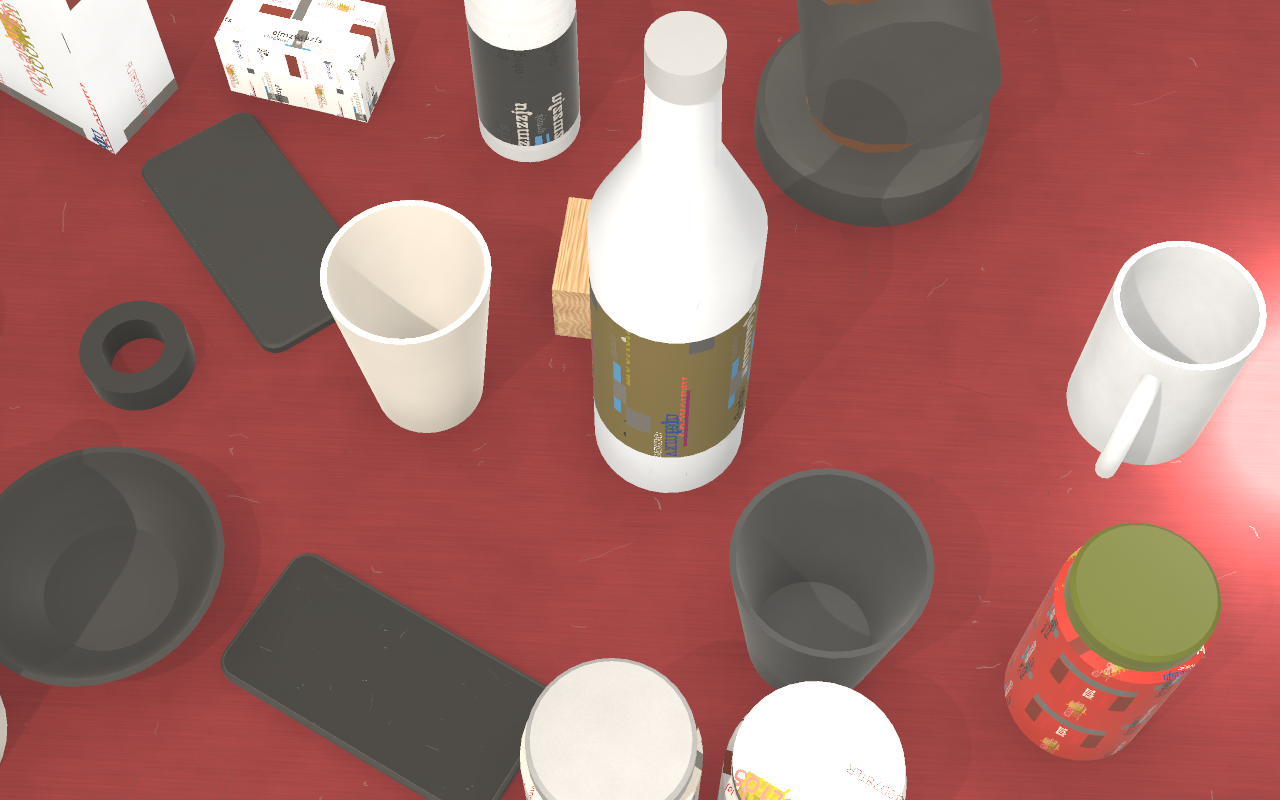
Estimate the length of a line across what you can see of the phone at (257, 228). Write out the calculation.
Actual span ≈ 7.1 cm
Edges: (205, 266), (311, 191)
Span in the image = √((311 − 205)² + (266 − 191)²) = 130 px
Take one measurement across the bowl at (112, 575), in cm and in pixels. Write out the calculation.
Actual span ≈ 11.5 cm
Edges: (112, 446), (112, 680)
Span in the image = 680 − 446 = 234 px
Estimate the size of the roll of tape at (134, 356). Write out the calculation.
Actual span ≈ 5.4 cm
Edges: (89, 379), (186, 331)
Span in the image = √((186 − 89)² + (379 − 331)²) = 108 px
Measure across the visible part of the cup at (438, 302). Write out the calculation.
Actual span ≈ 7.4 cm
Edges: (350, 349), (490, 276)
Span in the image = √((490 − 350)² + (349 − 276)²) = 158 px
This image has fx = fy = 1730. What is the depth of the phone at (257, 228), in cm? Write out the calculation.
Distance from the camera = focal length × actual span / span in the image = 1730 × 7.1 / 130 = 94.5 cm
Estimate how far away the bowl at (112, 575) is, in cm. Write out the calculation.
Distance from the camera = focal length × actual span / span in the image = 1730 × 11.5 / 234 = 85.0 cm
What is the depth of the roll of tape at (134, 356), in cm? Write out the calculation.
Distance from the camera = focal length × actual span / span in the image = 1730 × 5.4 / 108 = 86.5 cm
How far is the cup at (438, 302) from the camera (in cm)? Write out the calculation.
Distance from the camera = focal length × actual span / span in the image = 1730 × 7.4 / 158 = 81.0 cm
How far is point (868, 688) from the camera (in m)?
0.824
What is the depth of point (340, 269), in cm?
82.1
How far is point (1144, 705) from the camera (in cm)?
73.3
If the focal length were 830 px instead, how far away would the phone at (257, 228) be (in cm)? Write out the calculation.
Distance from the camera = focal length × actual span / span in the image = 830 × 7.1 / 130 = 45.3 cm
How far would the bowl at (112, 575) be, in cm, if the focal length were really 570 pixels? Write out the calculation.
Distance from the camera = focal length × actual span / span in the image = 570 × 11.5 / 234 = 28.0 cm
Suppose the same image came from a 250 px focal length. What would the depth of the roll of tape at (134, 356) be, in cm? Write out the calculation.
Distance from the camera = focal length × actual span / span in the image = 250 × 5.4 / 108 = 12.5 cm
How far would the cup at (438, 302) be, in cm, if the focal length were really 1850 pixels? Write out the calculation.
Distance from the camera = focal length × actual span / span in the image = 1850 × 7.4 / 158 = 86.6 cm
